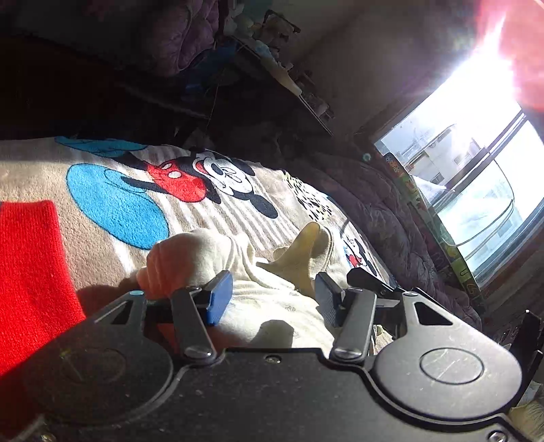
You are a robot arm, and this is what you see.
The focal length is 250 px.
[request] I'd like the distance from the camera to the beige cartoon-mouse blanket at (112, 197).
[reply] 17.5 cm
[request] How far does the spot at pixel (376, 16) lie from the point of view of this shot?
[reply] 137.8 cm
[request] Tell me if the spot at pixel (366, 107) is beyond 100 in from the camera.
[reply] No
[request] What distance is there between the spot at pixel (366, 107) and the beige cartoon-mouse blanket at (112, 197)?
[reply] 171.9 cm
